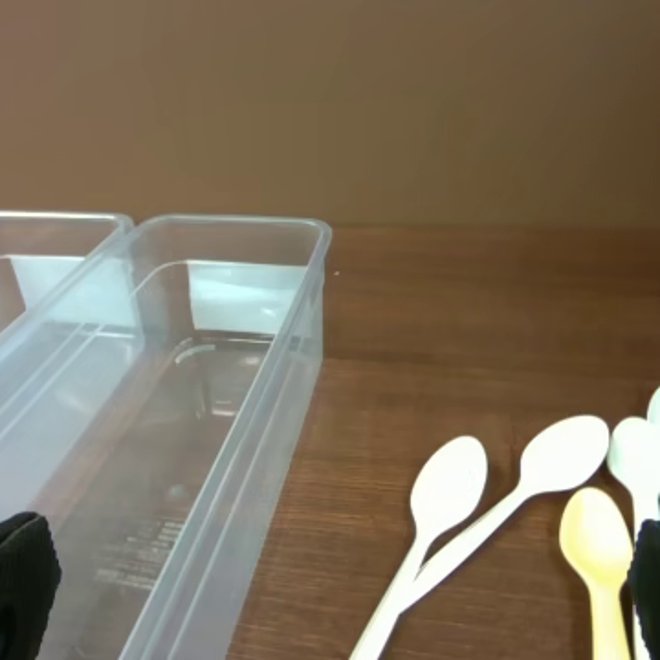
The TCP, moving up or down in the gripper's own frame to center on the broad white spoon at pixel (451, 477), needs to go 13.0 cm down.
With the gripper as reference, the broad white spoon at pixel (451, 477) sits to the right.
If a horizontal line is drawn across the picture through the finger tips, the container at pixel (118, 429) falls above it.
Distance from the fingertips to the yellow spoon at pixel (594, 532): 23.2 cm.
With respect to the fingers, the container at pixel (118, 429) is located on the left.
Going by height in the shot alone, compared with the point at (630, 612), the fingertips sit higher.
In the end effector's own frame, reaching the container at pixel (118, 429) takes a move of 14.1 cm left, 14.0 cm down and 23.7 cm forward.
